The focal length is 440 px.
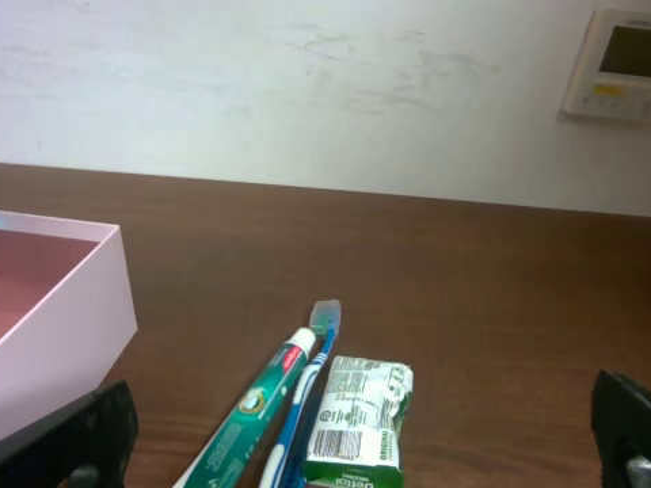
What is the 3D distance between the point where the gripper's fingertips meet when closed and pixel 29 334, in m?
0.20

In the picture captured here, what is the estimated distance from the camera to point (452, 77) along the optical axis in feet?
1.81

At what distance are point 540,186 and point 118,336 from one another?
22.65 inches

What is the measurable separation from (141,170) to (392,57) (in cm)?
36.6

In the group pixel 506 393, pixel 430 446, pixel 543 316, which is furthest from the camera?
pixel 543 316

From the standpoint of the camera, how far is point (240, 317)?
375 millimetres

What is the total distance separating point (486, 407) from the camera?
312 millimetres

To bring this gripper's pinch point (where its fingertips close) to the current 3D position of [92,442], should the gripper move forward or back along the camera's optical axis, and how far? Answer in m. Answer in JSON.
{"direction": "back", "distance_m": 0.019}

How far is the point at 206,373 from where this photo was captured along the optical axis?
32.1 cm

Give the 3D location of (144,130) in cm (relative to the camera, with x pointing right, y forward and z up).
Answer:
(-23.6, 58.5, 14.8)

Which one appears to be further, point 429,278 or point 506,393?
point 429,278

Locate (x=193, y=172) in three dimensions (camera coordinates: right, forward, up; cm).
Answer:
(-18.1, 61.5, 9.8)

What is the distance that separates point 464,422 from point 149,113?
513mm

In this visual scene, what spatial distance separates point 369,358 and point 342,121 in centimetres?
34.5

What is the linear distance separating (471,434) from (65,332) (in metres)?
0.26

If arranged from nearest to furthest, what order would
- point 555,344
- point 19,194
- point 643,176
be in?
point 555,344, point 19,194, point 643,176

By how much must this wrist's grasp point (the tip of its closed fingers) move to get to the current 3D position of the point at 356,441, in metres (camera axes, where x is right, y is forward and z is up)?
(0.013, 0.146, -0.074)

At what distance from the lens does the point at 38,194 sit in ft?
1.76

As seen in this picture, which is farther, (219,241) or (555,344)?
(219,241)

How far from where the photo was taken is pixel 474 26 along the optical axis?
20.58 inches

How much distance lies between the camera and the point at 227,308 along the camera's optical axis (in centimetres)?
38.4

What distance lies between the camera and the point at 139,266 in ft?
1.41

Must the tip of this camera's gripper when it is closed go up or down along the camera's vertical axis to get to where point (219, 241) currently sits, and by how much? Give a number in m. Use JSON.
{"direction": "up", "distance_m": 0.037}

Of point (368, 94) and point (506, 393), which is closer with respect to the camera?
point (506, 393)

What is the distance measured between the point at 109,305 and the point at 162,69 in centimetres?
35.4

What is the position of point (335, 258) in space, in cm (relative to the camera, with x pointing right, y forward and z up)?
(1.1, 47.0, -1.5)

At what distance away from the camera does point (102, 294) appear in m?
0.30
